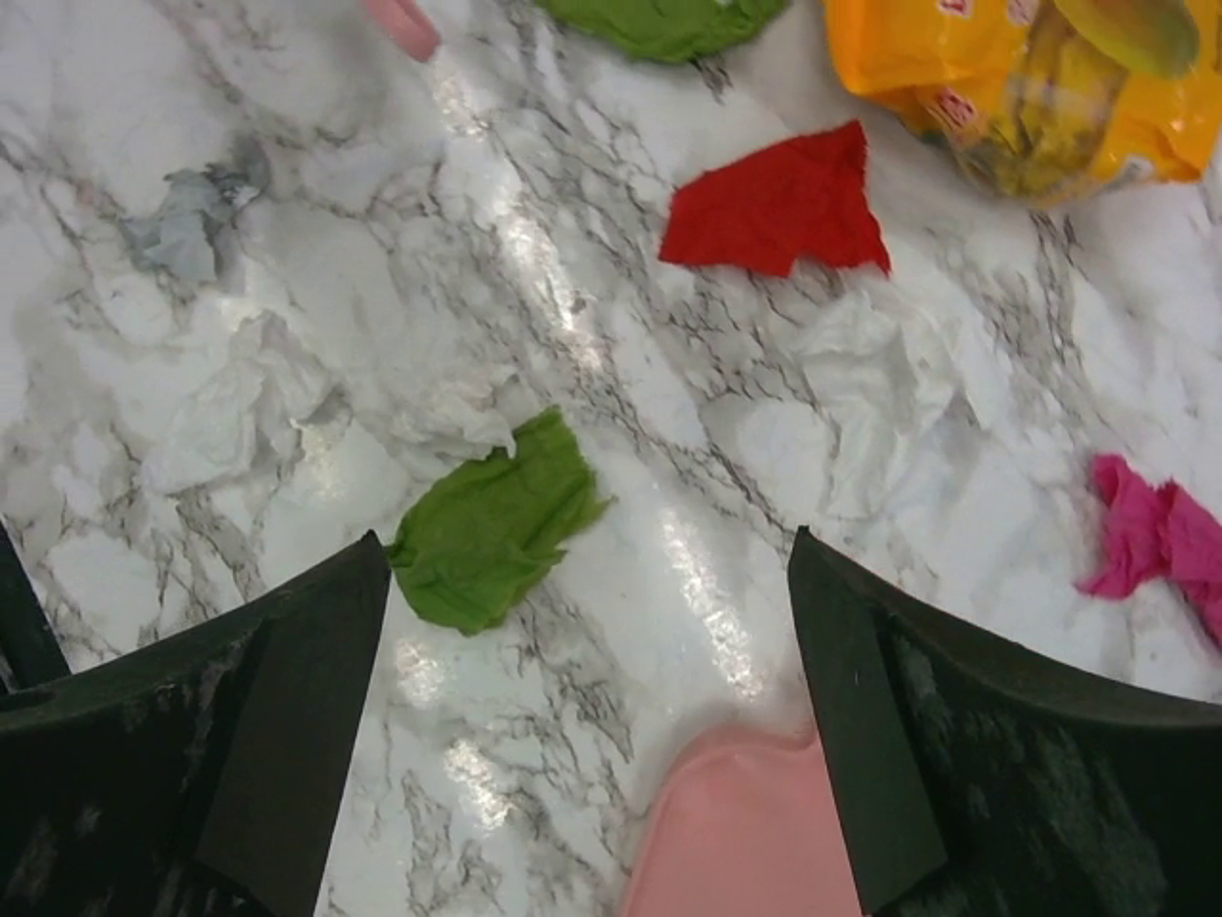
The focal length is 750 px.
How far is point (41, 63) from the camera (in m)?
0.34
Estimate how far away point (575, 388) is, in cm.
34.4
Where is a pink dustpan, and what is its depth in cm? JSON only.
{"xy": [745, 841], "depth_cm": 33.9}
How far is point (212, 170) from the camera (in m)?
0.33
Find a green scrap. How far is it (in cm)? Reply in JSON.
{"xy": [485, 533], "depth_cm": 32.9}
